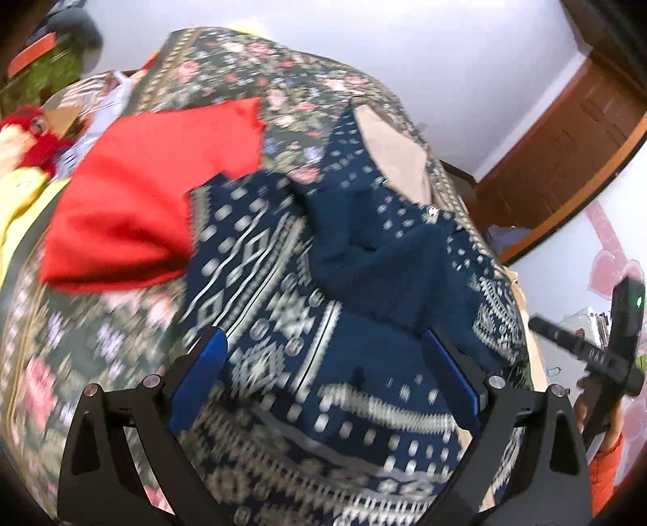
The red cloth seen at x=146, y=194: less than 33 cm from camera?
yes
I want to know how far the floral-covered bed seen at x=243, y=81 is from the camera. (in centimeters)
35.4 cm
What distance separates point x=168, y=211 from the camera? (in centimeters)
17.4 cm
distance from camera to point x=425, y=86? (in centimeters)
116.6 cm
Taking 88 cm as the threshold, is point x=402, y=115 beyond it from the camera?
no
